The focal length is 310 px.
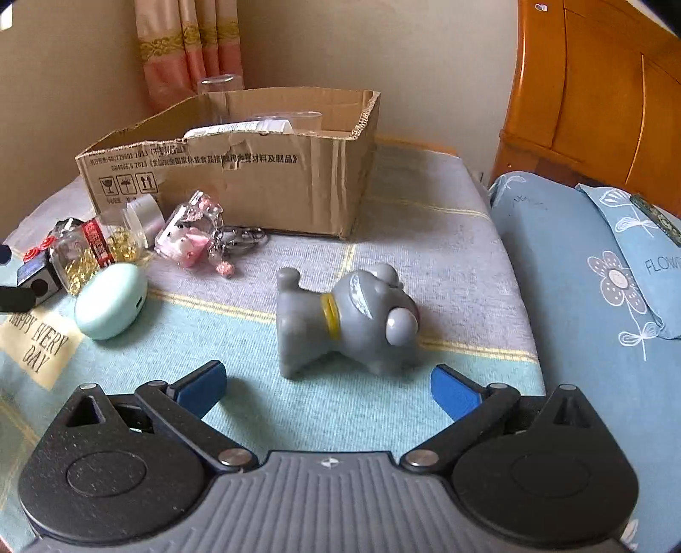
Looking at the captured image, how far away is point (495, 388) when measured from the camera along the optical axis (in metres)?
0.088

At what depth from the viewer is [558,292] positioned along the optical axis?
34.9 cm

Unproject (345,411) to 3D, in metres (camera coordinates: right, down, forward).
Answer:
(0.008, 0.056, 0.140)

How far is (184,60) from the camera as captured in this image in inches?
20.44

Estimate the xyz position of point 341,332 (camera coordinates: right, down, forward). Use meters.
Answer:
(0.006, 0.018, 0.135)

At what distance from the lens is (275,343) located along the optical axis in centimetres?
16.8

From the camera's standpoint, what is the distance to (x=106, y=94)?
0.490 meters

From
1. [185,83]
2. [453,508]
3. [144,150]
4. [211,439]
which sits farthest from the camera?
[185,83]

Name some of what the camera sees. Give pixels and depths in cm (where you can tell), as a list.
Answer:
- grey toy dog (349, 319): 13.2 cm
- pillow (654, 273)
- wooden headboard (596, 94)

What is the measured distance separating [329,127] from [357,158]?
8.77 inches

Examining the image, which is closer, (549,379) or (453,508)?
(453,508)

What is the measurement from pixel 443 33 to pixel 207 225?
33.28 inches

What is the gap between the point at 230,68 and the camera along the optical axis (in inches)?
24.63

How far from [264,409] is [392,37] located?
3.011 feet

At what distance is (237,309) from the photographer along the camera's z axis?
184 millimetres

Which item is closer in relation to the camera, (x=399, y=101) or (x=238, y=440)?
(x=238, y=440)

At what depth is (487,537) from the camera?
0.033m

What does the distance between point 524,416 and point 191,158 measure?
23.5cm
